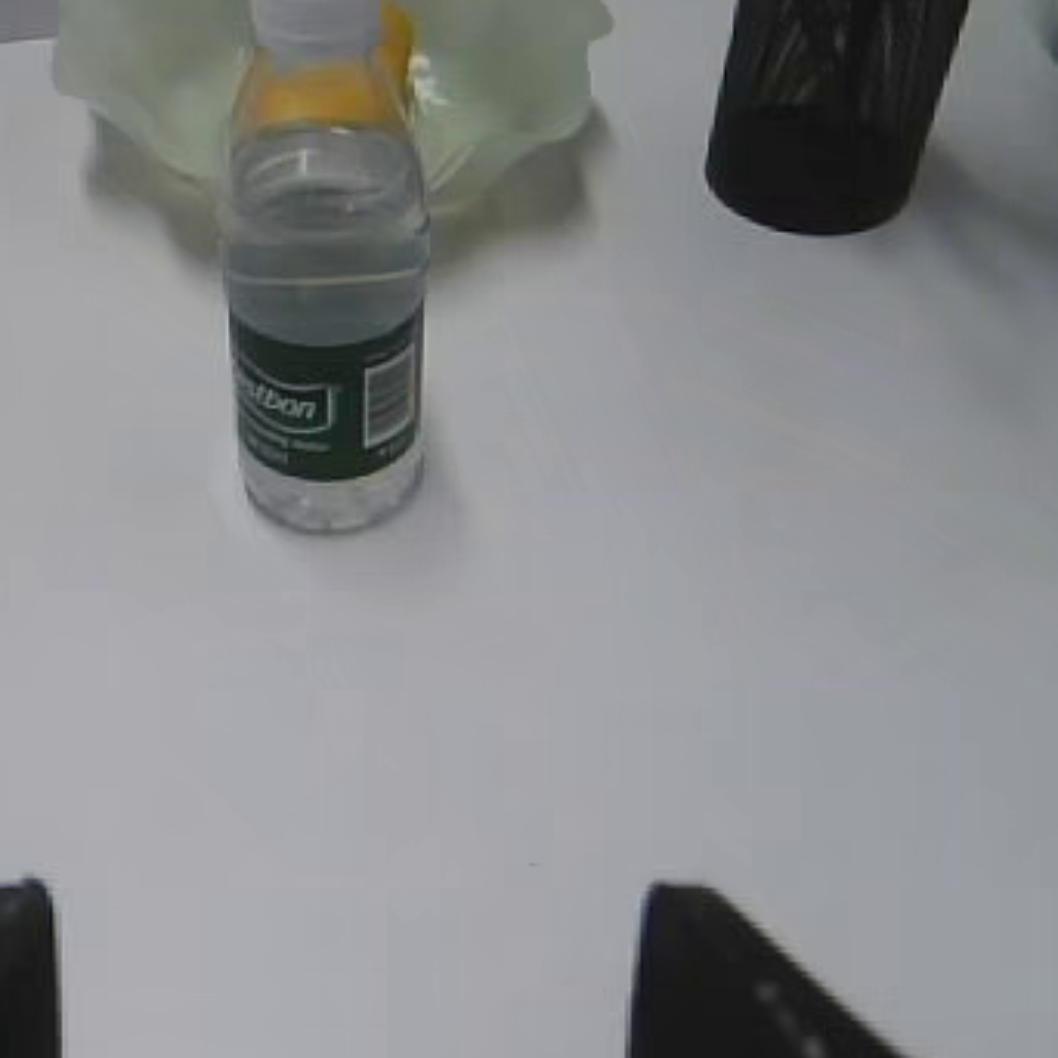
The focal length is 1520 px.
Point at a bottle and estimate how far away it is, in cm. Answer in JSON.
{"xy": [323, 184], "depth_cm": 39.5}
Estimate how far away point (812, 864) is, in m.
0.398
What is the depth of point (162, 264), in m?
0.572
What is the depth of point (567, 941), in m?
0.384
